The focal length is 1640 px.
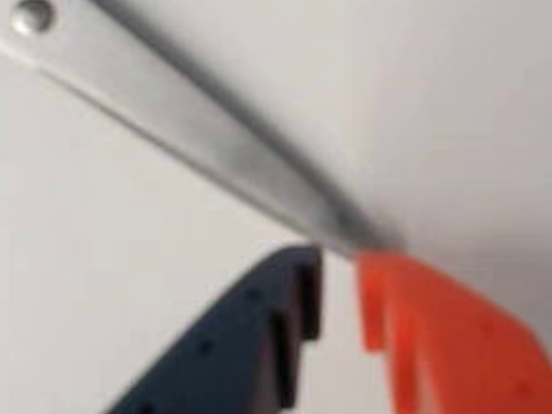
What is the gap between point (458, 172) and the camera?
0.523ft

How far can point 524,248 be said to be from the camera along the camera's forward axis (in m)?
0.161

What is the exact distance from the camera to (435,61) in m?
0.158

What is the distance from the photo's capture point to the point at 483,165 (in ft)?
0.523

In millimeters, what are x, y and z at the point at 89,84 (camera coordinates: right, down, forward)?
(-17, -11, 152)

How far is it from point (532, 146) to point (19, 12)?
1.99 inches

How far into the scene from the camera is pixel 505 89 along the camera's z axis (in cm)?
15.9

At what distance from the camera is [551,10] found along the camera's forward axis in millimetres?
158

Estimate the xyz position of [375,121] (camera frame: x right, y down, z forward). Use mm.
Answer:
(10, -8, 158)

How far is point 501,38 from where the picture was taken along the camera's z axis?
15.8 cm

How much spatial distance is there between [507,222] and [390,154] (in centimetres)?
1.3

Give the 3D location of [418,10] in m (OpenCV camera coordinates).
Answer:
(0.014, -0.019, 0.157)

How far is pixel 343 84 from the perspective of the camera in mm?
158

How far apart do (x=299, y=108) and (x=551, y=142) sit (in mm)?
25

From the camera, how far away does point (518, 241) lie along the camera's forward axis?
0.527 feet

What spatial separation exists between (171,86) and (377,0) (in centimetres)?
2.2
